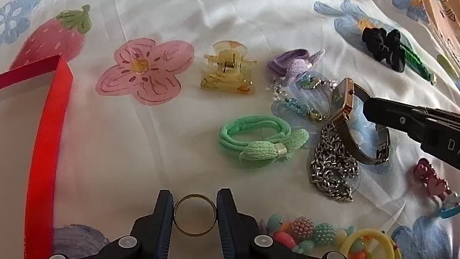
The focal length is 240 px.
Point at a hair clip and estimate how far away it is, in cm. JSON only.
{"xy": [228, 72], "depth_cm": 15.9}
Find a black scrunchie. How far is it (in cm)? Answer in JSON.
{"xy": [383, 45], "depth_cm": 18.7}
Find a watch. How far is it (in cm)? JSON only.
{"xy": [342, 97], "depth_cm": 14.0}
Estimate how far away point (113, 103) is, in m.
0.17
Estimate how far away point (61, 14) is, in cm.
23.2
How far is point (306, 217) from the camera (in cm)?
11.9
